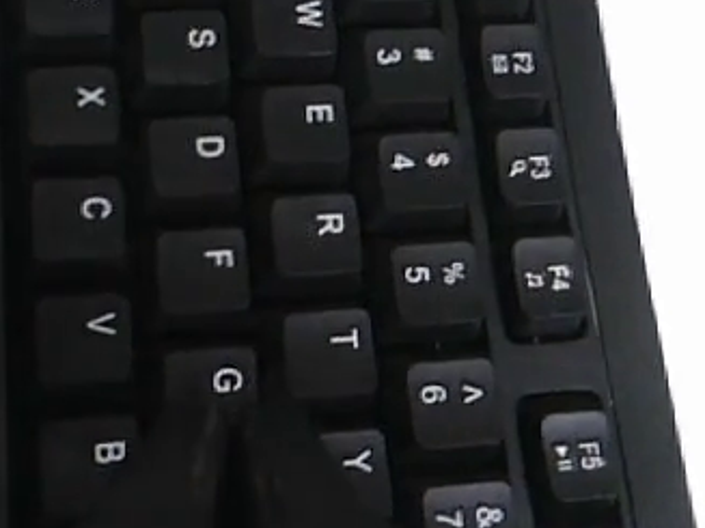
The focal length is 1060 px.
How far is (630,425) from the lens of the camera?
18.0cm

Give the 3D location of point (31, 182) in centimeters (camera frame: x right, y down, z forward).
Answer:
(-5.1, -1.3, 16.3)

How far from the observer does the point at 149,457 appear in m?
0.10

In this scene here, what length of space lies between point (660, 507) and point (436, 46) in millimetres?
83

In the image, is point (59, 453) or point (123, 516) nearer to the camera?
point (123, 516)

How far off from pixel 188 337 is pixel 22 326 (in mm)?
26

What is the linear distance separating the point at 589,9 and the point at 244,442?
126 millimetres

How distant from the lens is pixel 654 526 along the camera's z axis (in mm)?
176

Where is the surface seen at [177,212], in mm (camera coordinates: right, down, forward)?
(-28, -8, 168)

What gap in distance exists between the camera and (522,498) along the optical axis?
17.2 centimetres

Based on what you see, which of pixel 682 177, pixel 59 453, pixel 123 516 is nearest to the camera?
pixel 123 516

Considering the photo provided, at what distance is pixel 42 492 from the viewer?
0.500 feet

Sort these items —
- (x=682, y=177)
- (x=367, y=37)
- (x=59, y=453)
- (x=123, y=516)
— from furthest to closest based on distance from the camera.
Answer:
(x=682, y=177) > (x=367, y=37) > (x=59, y=453) > (x=123, y=516)

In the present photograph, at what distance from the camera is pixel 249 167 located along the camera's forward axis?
0.569 feet

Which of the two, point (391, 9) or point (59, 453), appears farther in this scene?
point (391, 9)

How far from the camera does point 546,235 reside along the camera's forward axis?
18.3 cm

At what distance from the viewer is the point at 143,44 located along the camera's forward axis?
171 mm

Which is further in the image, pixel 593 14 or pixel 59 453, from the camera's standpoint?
pixel 593 14

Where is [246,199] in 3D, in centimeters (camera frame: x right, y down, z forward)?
(-1.7, -1.1, 17.3)

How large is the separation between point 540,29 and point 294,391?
7.8 cm

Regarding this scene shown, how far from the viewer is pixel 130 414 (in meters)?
0.16

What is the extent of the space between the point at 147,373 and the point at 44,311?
1.9cm

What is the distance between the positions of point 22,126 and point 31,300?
28mm
